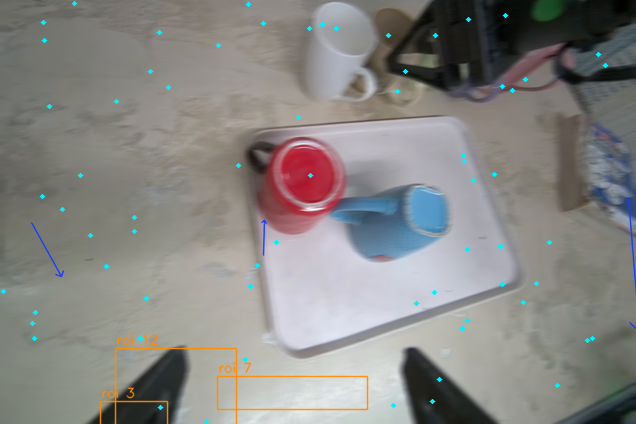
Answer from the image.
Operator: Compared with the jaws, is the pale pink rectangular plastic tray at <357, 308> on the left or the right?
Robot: Confirmed: right.
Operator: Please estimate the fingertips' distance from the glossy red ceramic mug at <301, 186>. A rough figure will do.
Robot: The glossy red ceramic mug at <301, 186> is 0.15 metres away.
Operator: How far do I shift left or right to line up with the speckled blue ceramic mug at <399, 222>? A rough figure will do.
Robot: Close to 0.10 metres to the right.
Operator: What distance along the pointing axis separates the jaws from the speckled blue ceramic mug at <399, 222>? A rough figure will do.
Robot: About 0.15 metres, forward only.
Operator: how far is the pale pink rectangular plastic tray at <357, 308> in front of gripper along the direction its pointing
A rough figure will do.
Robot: About 0.15 metres, forward only.
